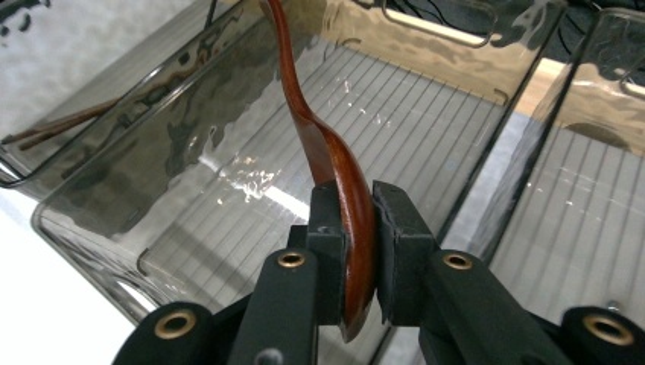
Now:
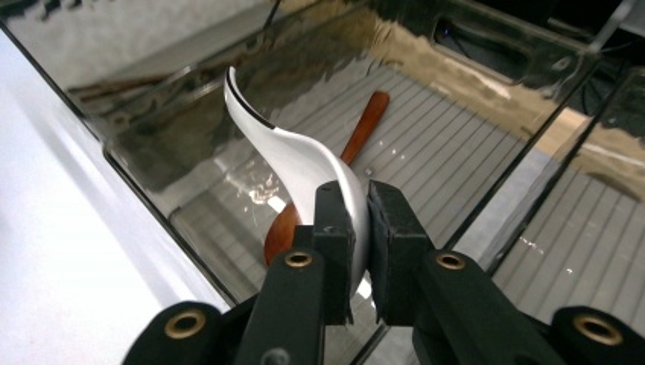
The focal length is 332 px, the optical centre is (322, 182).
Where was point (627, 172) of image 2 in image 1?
[614, 118]
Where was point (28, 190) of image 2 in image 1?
out of view
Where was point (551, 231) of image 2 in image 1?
[542, 198]
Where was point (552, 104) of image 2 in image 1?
[524, 59]
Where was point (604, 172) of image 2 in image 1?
[589, 122]
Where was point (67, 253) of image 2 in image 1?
[35, 322]
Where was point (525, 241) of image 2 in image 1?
[517, 213]
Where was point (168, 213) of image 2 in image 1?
[134, 260]
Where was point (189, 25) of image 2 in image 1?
[124, 40]
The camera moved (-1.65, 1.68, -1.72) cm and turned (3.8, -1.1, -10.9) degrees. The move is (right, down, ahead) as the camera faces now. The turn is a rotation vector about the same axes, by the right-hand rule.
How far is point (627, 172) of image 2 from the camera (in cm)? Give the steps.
Same point in image 1: (614, 118)
Lens distortion: small
Corrected for the turn = (614, 118) rotated by (-3.8, 1.1, 10.9) degrees = (629, 197)
Shift in y = 197 − 172 = 25 px
Pixels from centre = 197 − 182 = 15 px
Depth = (focal length × move down − pixels from centre × move ahead) / shift = (332 × 1.68 − 15 × (-1.72)) / 25 = (557.76 − (-25.8)) / 25 = 583.56 / 25 = 23.3 cm
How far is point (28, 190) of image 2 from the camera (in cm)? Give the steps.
Same point in image 1: out of view, so can't triangulate
Depth ≈ 23.6 cm
